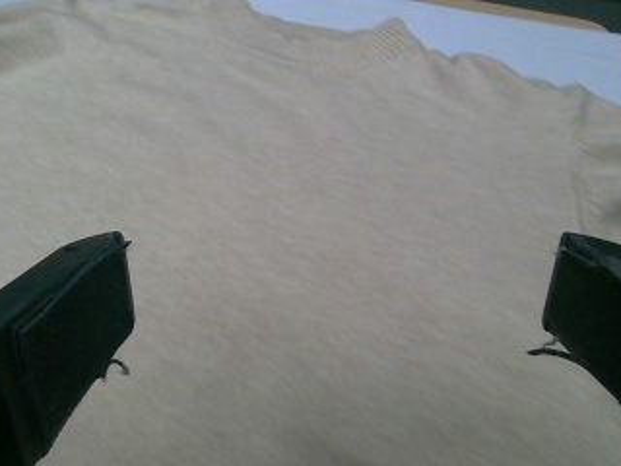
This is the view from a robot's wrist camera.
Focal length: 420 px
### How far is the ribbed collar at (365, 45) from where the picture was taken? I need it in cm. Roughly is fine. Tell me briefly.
Approximately 31 centimetres.

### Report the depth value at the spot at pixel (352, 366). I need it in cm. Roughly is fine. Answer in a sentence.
It's about 15 centimetres away.

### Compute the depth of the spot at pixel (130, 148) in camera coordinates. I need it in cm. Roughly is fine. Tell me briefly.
Looks like 23 centimetres.

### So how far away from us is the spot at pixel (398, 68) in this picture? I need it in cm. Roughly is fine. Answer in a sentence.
It's roughly 29 centimetres from the lens.

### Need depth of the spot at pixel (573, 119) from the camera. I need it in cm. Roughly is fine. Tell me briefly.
25 centimetres.

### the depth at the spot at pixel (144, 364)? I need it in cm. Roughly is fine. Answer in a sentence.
The depth is 15 centimetres.

